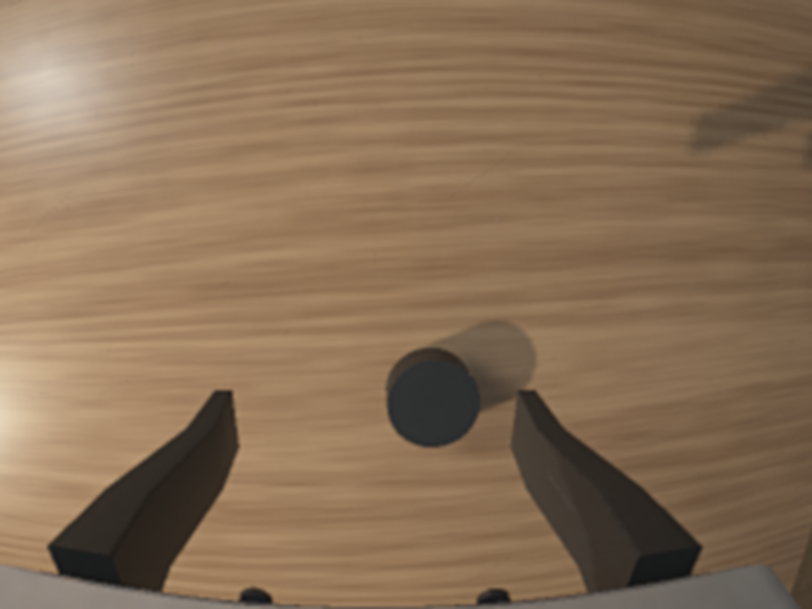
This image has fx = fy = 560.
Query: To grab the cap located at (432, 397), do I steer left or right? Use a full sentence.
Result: Measured against the claw, the cap located at (432, 397) lies right.
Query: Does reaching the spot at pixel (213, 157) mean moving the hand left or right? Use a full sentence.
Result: To center on the spot at pixel (213, 157), the arm must translate left.
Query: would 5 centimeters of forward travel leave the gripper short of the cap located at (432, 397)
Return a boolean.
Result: True
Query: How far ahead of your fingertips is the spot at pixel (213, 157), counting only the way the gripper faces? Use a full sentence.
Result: Ignoring sideways offset, the spot at pixel (213, 157) is ahead of the fingertips along the gripper's pointing direction by 15.6 centimeters.
